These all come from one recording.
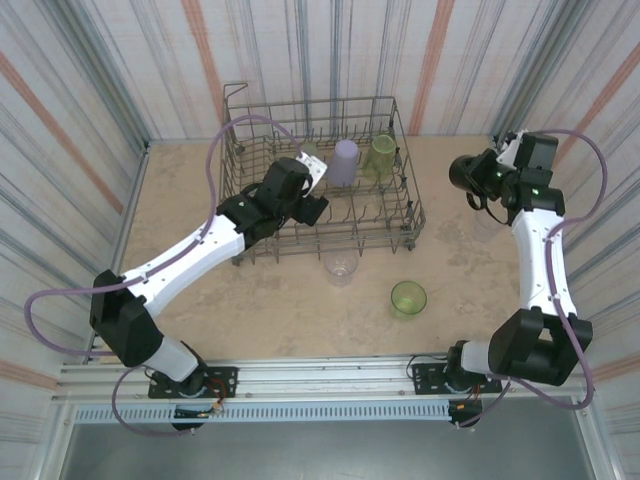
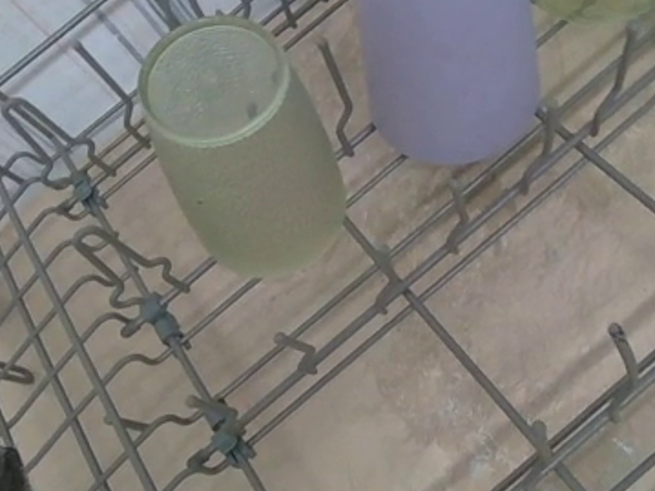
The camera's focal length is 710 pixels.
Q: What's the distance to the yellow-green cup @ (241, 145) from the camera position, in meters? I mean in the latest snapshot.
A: 0.260 m.
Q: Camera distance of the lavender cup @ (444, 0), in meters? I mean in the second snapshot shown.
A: 0.255 m.
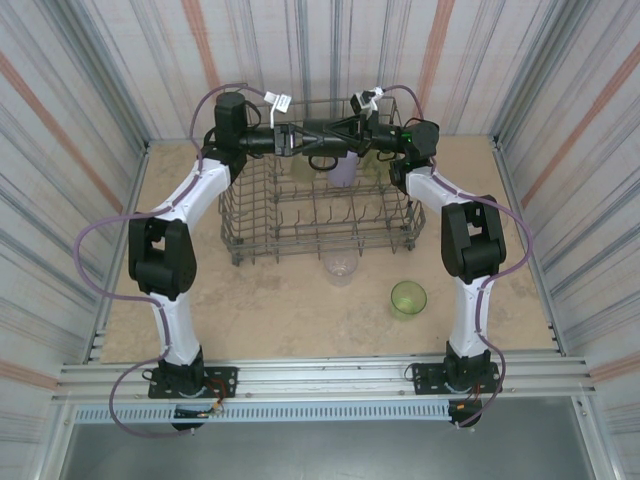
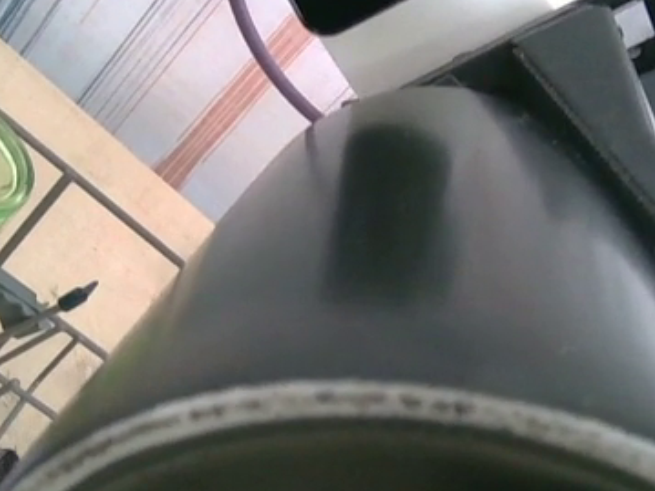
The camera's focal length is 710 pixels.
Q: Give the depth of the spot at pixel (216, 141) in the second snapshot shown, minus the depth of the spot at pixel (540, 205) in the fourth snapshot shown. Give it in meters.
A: 0.180 m.
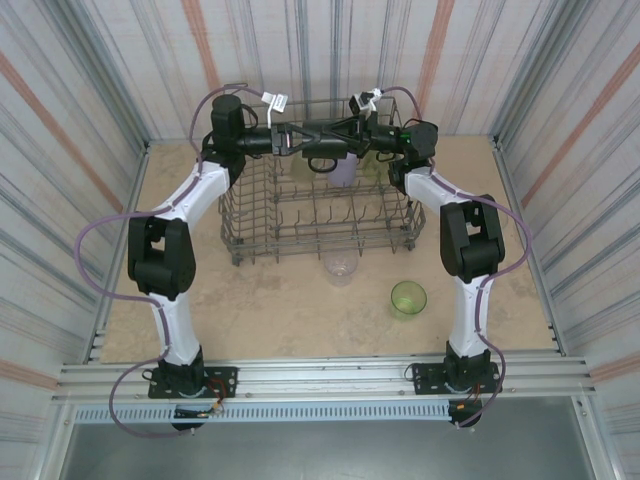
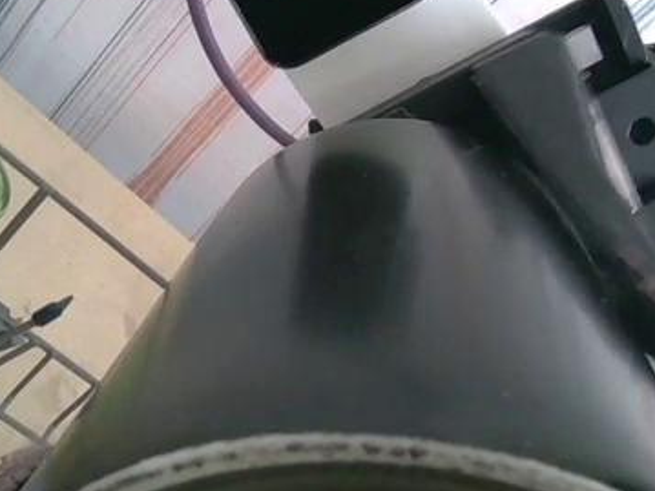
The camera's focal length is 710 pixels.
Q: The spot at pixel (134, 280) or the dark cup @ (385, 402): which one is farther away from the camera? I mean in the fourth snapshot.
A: The spot at pixel (134, 280).
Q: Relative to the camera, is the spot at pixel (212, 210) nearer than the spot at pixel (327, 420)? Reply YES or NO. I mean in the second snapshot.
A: YES.
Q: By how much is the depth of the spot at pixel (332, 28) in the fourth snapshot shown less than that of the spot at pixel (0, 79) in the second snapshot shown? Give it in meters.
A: 0.294 m.
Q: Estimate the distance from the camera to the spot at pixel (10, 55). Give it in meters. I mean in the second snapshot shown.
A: 0.474 m.
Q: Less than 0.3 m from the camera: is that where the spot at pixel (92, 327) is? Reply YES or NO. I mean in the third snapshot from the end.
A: NO.
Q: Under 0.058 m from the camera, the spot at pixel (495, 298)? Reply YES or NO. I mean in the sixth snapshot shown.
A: NO.
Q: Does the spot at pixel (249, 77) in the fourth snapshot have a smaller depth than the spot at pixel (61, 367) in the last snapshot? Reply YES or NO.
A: NO.
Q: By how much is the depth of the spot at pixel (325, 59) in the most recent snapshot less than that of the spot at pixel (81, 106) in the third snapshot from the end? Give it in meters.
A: 0.592 m.
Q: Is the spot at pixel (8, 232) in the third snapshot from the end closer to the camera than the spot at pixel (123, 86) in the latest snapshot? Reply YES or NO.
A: YES.
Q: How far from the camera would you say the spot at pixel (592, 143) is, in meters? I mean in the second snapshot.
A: 0.370 m.
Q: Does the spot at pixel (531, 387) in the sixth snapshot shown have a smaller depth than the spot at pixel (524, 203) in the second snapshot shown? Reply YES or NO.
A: YES.
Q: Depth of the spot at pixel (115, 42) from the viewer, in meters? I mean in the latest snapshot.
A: 0.709 m.
